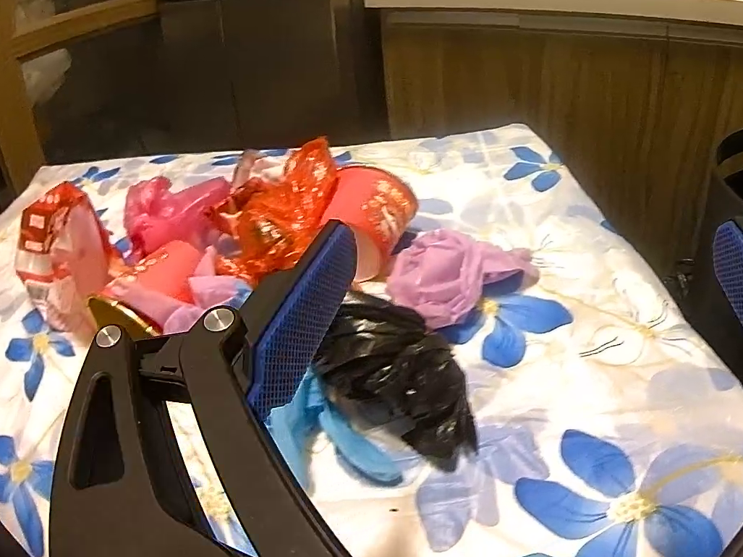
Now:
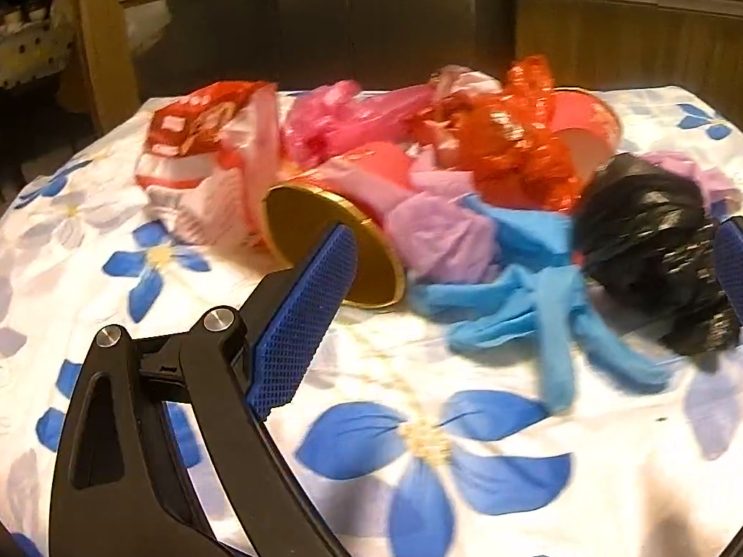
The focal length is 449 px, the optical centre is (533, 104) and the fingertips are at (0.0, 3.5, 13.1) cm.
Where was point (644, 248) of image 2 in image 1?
[353, 368]
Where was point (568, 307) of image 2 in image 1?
[300, 409]
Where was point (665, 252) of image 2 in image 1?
[371, 373]
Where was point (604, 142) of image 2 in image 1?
[373, 231]
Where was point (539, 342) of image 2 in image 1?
[274, 438]
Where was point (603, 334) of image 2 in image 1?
[340, 431]
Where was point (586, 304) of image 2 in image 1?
[322, 404]
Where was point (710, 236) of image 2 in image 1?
[412, 358]
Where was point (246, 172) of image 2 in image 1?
[75, 280]
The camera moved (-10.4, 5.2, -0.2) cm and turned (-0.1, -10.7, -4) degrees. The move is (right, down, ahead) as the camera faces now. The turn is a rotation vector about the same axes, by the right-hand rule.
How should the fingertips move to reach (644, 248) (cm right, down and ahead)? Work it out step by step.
In image 1: (353, 368)
Lens distortion: too large to triangulate
Depth by eye ≈ 17.6 cm
Right of the camera ≈ 4.6 cm
Down from the camera ≈ 6.0 cm
From the fingertips = (right, down, depth) − fingertips = (4.6, 6.0, 17.6) − (0.0, 3.5, 13.1) = (4.6, 2.5, 4.5) cm
Is that point where the fingertips would close? no
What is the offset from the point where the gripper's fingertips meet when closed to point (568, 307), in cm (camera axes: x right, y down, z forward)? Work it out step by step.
In image 1: (300, 409)
Lens distortion: too large to triangulate
Depth by eye ≈ 16.7 cm
Right of the camera ≈ 1.4 cm
Down from the camera ≈ 8.2 cm
From the fingertips = (right, down, depth) − fingertips = (1.4, 8.2, 16.7) − (0.0, 3.5, 13.1) = (1.4, 4.7, 3.6) cm
Is that point where the fingertips would close? no
